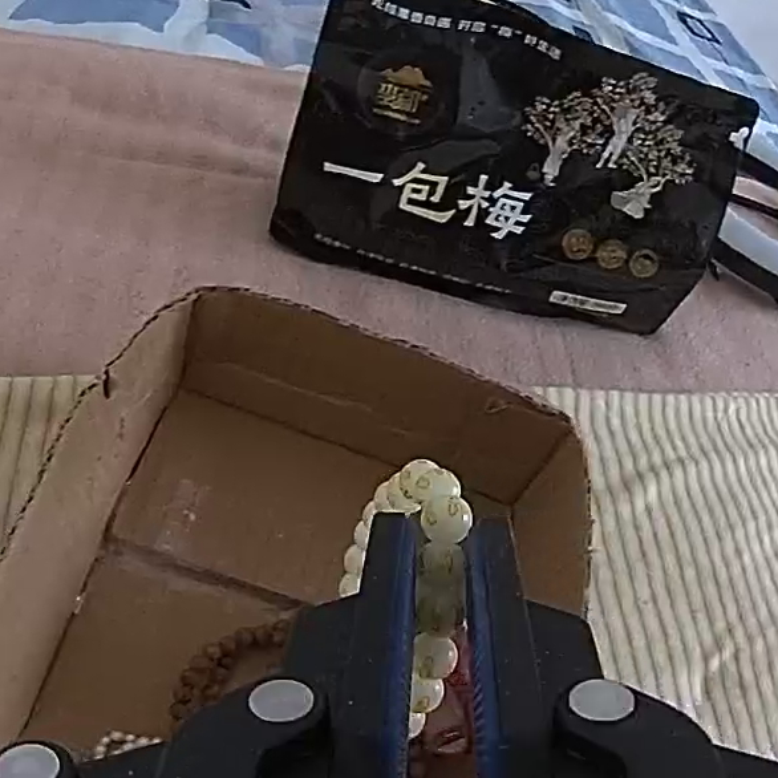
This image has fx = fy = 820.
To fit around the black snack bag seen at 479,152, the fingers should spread 148 millimetres.
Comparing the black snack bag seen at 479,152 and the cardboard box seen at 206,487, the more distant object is the black snack bag.
